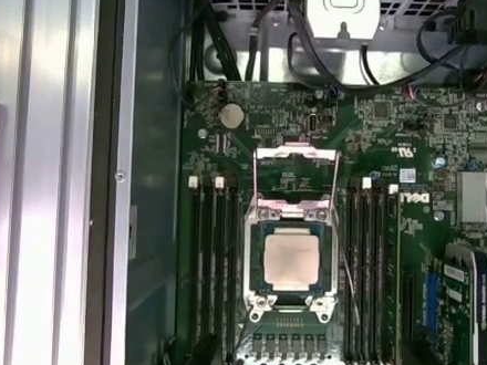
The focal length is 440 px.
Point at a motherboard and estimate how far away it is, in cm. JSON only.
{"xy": [433, 155], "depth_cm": 36.4}
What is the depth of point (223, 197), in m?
0.351
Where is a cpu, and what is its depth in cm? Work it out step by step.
Location: (291, 258)
Opposite edges: (291, 228), (291, 290)
Apparent size = 290 - 228 = 62 px
Actual size ≈ 4.9 cm
Distance from the camera = focal length · actual size / apparent size = 440 · 4.9 / 62 = 34.8 cm
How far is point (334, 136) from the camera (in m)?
0.363
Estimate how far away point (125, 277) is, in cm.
20.7
